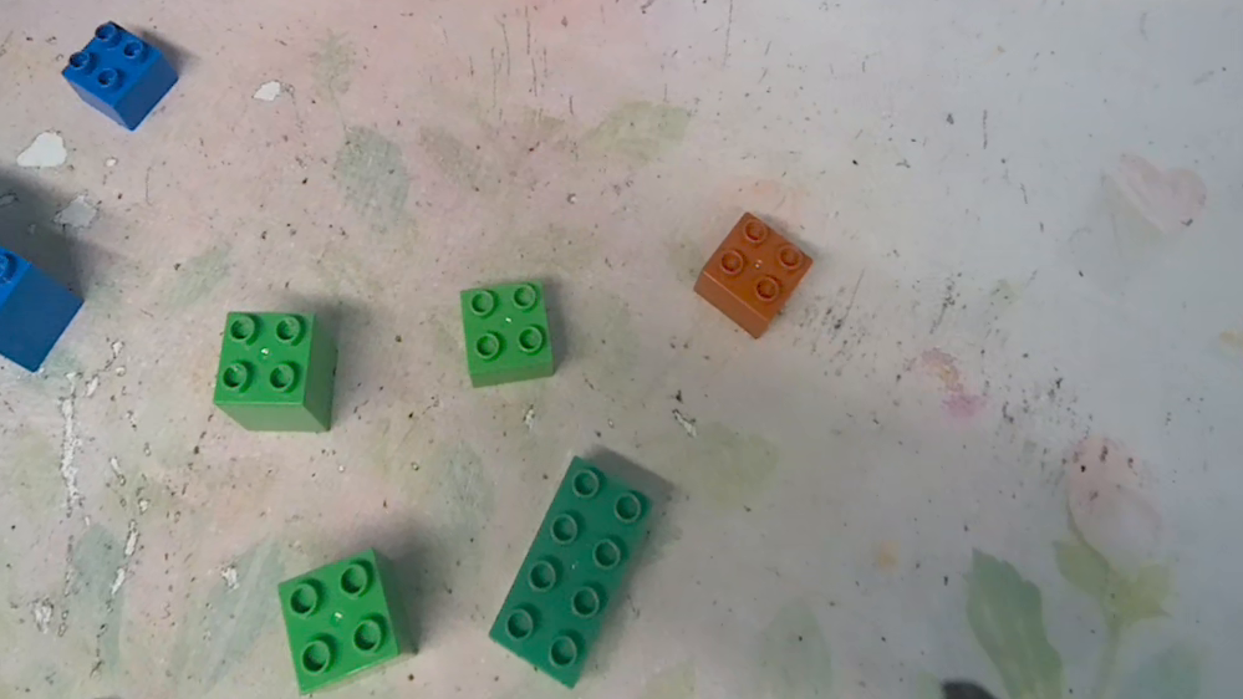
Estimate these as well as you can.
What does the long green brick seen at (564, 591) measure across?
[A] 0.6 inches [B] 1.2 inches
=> [B]
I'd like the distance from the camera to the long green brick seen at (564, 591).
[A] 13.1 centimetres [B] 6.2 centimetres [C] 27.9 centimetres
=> [C]
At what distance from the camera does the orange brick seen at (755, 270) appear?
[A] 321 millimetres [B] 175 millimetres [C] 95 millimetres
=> [A]
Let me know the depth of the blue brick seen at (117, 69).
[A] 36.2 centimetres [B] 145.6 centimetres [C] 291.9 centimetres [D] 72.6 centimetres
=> [A]
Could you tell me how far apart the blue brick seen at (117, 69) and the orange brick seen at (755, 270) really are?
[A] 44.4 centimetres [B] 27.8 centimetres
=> [B]
